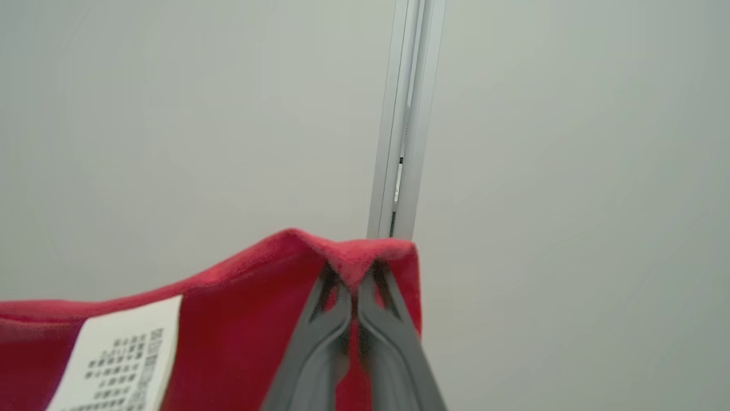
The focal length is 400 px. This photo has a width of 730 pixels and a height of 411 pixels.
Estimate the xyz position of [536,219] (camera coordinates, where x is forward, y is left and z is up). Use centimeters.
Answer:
(58.8, -24.9, -2.2)

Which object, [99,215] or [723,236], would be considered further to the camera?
[99,215]

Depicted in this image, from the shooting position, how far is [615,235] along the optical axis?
0.567 meters

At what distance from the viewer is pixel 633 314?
22.01 inches

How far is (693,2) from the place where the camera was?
0.557 meters

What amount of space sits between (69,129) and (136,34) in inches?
8.86

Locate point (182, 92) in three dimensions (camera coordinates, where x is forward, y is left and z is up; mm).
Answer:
(692, 321, 199)

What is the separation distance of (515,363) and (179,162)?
644mm

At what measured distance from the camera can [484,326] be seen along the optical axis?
0.598m

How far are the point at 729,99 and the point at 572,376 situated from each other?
43.7 cm

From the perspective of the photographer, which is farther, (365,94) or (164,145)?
(164,145)

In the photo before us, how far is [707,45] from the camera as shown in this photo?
55.1 centimetres

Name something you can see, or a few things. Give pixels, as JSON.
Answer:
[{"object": "garment", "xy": [221, 353]}, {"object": "label", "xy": [112, 371]}]

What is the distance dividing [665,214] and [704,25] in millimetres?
264

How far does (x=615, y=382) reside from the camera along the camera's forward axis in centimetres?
56.0

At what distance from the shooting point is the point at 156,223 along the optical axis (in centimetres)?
69.8

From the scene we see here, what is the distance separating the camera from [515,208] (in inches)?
23.39

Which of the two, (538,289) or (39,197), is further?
(39,197)
